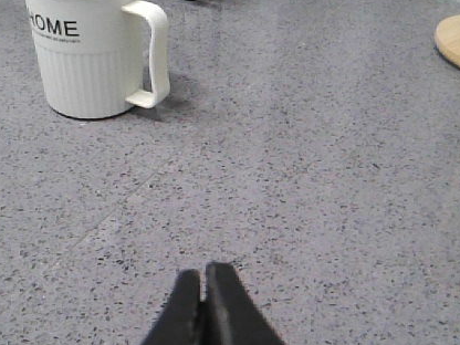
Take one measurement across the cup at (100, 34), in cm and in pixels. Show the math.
True span ≈ 9.3 cm
Edge pixels: (36, 48), (166, 20)
Span in the image = √((166 − 36)² + (48 − 20)²) = 133 px
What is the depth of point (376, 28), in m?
0.540
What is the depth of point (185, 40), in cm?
51.5
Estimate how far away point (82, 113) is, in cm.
38.9
